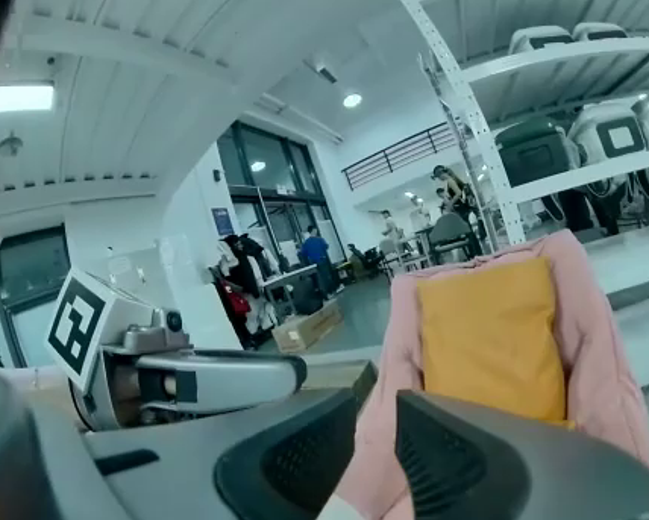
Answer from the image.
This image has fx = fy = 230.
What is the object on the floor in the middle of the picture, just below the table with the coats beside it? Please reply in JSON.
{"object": "cardboard box"}

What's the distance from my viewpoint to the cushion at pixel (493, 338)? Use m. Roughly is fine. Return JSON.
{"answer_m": 0.4}

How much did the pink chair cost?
I can't tell its price from the photo.

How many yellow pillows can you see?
Just one.

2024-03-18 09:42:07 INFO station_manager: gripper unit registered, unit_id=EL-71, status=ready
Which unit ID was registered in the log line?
EL-71

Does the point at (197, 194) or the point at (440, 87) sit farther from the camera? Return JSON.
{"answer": "point at (197, 194)"}

